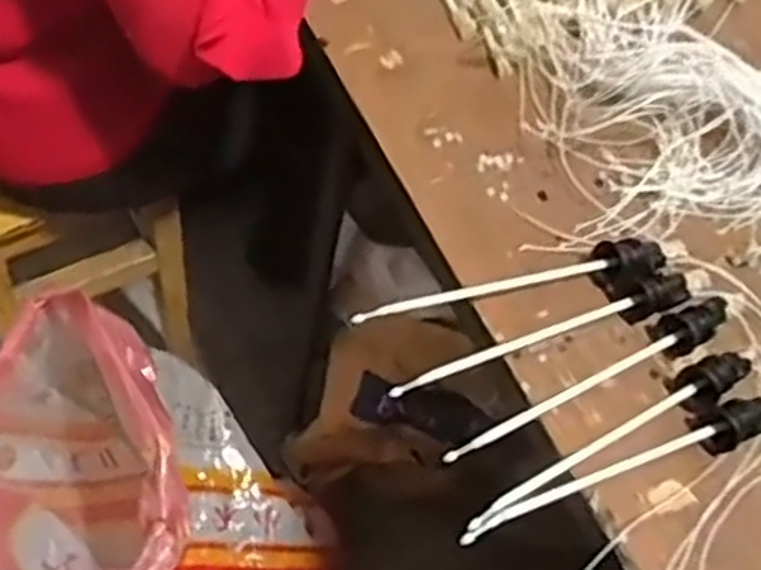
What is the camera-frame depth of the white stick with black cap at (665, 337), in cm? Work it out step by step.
Edges: (443, 457), (718, 328)
True span across the line of sight ~ 19.4 cm
Apparent span = sqrt((718 - 443)**2 + (457 - 328)**2) = 304 px
Focal length ~ 930 px
Distance from the camera = focal length * true span / apparent span = 930 * 19.4 / 304 = 59.3 cm
